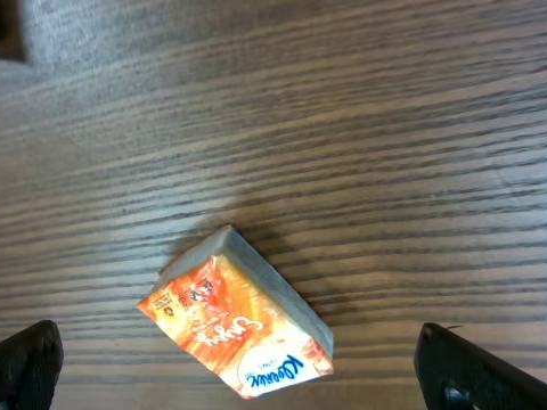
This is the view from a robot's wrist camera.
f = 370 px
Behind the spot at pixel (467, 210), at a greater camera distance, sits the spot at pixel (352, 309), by 0.032 m.
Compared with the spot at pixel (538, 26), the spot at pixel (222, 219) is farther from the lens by 0.044 m.
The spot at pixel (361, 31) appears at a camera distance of 0.114 m.
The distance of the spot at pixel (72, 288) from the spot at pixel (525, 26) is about 0.217 m.
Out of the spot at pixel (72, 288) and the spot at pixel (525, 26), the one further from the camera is the spot at pixel (72, 288).
